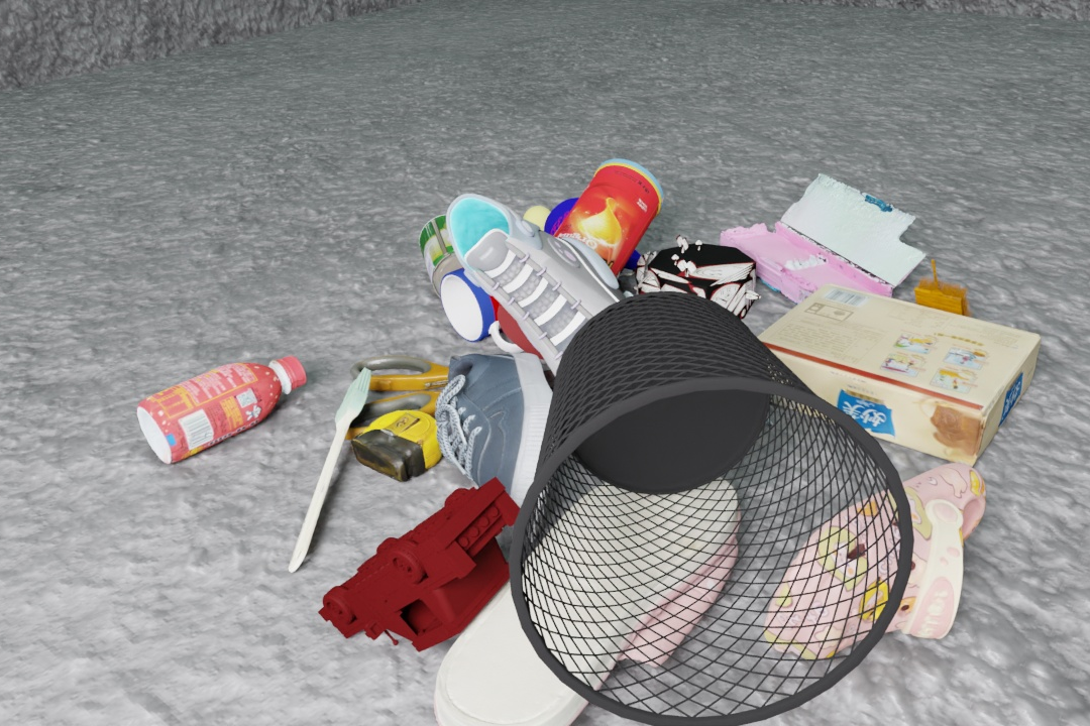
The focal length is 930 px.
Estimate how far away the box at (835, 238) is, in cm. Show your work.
Opposite edges: (720, 243), (907, 244)
Real size parallel to the image plane ≈ 20.7 cm
Apparent size = √((907 − 720)² + (244 − 243)²) = 187 px
Distance from the camera = focal length × real size / apparent size = 930 × 20.7 / 187 = 102.9 cm
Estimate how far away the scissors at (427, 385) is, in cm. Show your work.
Opposite edges: (346, 432), (547, 372)
Real size parallel to the image plane ≈ 19.2 cm
Apparent size = √((547 − 346)² + (432 − 372)²) = 210 px
Distance from the camera = focal length × real size / apparent size = 930 × 19.2 / 210 = 85.0 cm
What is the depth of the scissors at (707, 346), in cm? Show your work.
Opposite edges: (621, 418), (765, 417)
Real size parallel to the image plane ≈ 12.3 cm
Apparent size = √((765 − 621)² + (418 − 417)²) = 144 px
Distance from the camera = focal length × real size / apparent size = 930 × 12.3 / 144 = 79.4 cm
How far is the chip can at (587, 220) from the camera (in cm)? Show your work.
Opposite edges: (498, 326), (655, 177)
Real size parallel to the image plane ≈ 21.7 cm
Apparent size = √((655 − 498)² + (326 − 177)²) = 216 px
Distance from the camera = focal length × real size / apparent size = 930 × 21.7 / 216 = 93.4 cm
